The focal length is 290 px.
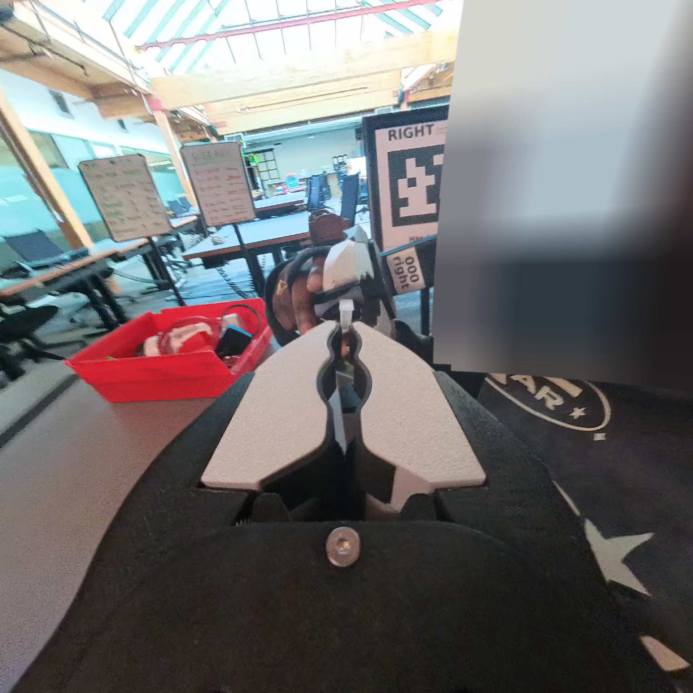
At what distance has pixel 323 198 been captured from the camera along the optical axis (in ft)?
14.950

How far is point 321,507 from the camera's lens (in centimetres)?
29.6

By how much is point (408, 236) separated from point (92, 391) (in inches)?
28.95

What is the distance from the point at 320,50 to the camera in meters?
4.981

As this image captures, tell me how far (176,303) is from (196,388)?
3.519 metres

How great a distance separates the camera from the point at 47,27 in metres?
3.739

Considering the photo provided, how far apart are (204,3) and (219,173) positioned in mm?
5688

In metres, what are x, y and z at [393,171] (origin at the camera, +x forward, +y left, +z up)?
(0.609, -0.099, 0.367)

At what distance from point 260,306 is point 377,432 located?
23.24 inches

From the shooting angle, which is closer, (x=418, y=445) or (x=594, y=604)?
(x=594, y=604)

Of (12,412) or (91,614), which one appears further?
(12,412)

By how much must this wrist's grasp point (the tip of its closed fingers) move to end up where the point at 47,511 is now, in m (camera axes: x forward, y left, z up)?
(0.216, 0.370, -0.215)

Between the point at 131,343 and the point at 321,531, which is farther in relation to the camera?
the point at 131,343

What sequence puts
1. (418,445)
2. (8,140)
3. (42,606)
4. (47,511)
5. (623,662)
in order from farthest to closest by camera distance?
(8,140), (47,511), (42,606), (418,445), (623,662)

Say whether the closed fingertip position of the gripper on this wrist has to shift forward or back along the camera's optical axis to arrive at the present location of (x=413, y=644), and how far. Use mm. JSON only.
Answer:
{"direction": "back", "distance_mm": 104}

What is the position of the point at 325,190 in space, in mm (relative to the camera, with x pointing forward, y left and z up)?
(4933, 358, 2648)

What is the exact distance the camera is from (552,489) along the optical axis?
0.202ft

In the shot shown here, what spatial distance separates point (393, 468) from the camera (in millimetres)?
66

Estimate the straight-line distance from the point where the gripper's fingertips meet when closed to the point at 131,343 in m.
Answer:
0.655

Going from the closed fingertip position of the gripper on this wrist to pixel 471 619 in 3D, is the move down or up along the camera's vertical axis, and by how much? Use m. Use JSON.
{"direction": "down", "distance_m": 0.049}

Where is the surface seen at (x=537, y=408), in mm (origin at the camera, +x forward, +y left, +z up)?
(263, -173, -56)

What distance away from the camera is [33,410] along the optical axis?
0.570 meters

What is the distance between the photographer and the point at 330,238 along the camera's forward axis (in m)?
2.044

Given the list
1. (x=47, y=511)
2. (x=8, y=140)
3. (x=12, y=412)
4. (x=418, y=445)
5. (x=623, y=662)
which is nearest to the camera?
(x=623, y=662)

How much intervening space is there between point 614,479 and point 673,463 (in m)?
0.032

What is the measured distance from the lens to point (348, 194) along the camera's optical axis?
211.0 cm

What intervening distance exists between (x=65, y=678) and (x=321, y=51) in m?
7.120
